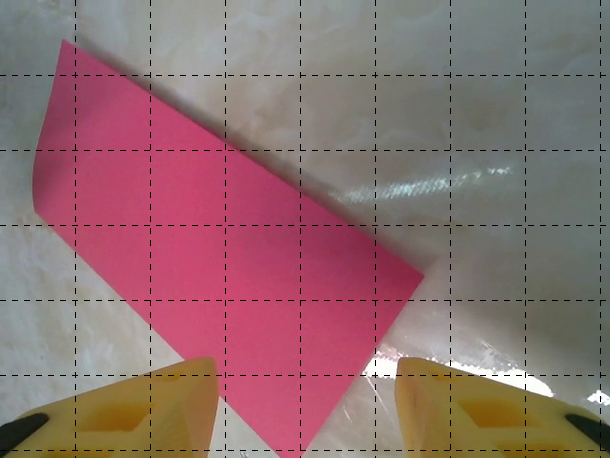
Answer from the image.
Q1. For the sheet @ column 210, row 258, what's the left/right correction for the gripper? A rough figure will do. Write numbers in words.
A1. forty millimetres to the left

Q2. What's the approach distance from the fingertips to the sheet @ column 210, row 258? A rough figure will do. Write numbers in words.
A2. sixty-eight millimetres

